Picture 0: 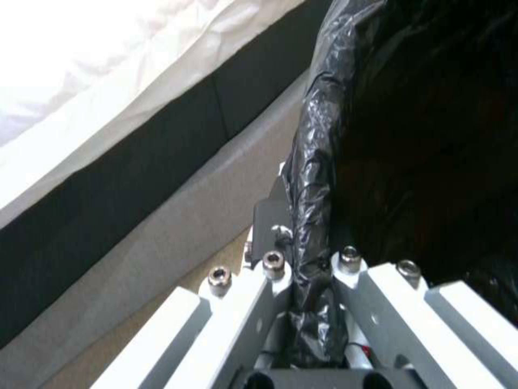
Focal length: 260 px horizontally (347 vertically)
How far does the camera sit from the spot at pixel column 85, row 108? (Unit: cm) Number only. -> 32.7
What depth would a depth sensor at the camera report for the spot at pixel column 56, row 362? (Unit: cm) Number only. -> 53.5
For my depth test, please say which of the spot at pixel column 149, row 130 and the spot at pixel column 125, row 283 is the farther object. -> spot at pixel column 125, row 283
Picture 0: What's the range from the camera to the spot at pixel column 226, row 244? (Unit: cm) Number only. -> 63.6
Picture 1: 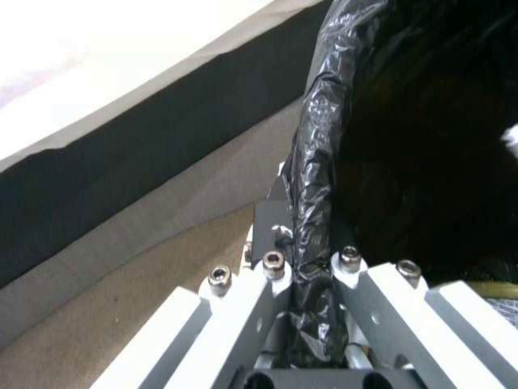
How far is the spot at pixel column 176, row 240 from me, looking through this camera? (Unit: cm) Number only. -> 61.9
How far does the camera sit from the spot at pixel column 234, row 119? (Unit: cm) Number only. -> 47.1
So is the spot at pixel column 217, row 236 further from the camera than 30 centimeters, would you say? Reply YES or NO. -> YES
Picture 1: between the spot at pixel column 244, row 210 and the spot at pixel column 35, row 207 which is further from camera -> spot at pixel column 244, row 210
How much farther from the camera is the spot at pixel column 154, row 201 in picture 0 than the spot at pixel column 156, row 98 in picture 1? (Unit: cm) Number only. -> 12.0
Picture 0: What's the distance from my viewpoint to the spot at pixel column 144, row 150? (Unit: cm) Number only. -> 44.4
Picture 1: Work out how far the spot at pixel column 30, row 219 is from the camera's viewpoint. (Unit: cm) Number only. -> 36.2
